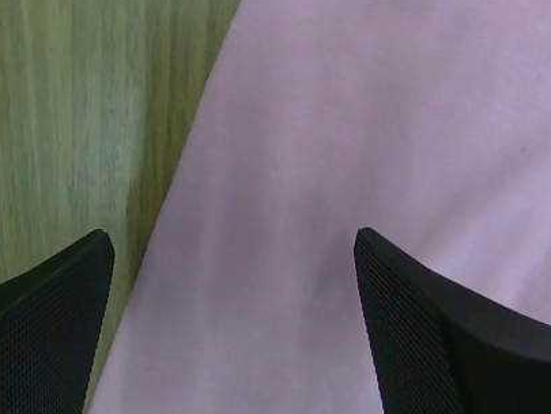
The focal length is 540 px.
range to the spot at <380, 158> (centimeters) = 16.1
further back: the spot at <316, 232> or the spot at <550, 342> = spot at <316, 232>
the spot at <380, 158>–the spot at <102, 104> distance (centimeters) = 8.4
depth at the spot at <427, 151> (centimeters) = 16.0
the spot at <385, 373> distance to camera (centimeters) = 12.2
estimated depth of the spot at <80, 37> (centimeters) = 14.8
